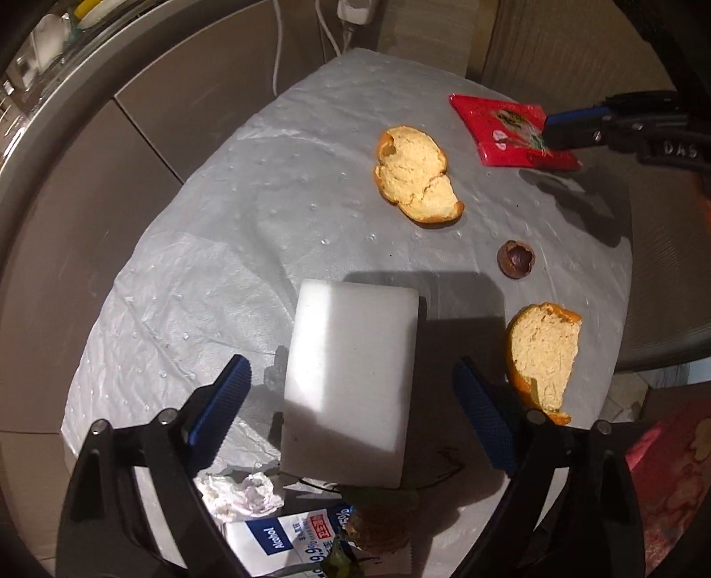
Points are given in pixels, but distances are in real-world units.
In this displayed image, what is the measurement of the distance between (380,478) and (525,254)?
5.90 inches

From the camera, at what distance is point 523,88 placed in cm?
21.7

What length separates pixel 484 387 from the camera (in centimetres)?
8.1

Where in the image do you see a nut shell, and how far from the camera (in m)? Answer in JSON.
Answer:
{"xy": [516, 259], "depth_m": 0.145}

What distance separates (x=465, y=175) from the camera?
177 millimetres

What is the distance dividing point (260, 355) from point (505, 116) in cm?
28.1

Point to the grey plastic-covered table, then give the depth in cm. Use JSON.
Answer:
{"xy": [213, 276], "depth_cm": 16.5}

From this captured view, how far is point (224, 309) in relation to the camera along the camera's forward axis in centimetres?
15.8

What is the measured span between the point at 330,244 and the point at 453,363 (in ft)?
0.33

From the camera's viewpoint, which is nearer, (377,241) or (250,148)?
(377,241)

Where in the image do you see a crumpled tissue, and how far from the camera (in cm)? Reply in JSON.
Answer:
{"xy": [245, 494], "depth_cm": 10.1}

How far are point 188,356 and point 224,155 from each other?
168mm

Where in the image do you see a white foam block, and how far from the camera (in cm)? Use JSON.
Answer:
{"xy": [351, 383], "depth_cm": 12.0}

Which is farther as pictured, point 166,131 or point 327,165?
point 166,131

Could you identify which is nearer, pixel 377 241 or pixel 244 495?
pixel 244 495

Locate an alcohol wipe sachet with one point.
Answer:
[285,543]

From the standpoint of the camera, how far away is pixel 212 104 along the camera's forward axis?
0.23m

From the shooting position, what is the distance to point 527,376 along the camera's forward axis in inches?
4.74

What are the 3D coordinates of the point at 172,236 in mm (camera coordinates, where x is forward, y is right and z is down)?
(178, -139, -41)

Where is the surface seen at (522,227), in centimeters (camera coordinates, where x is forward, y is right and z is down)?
(16.2, 12.1, -4.4)

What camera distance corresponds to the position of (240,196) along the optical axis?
0.601 ft

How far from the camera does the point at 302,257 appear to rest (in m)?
0.16
